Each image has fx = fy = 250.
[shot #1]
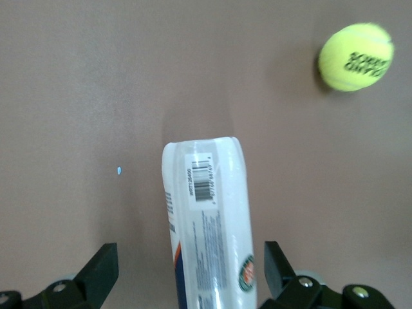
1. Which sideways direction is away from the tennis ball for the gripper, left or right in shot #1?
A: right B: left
B
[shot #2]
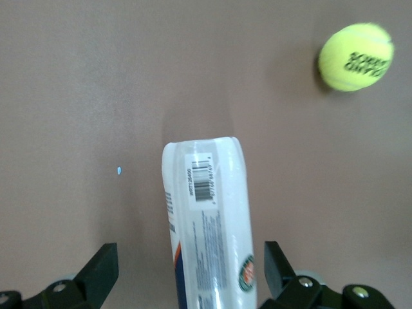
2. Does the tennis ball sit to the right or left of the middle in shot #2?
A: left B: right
B
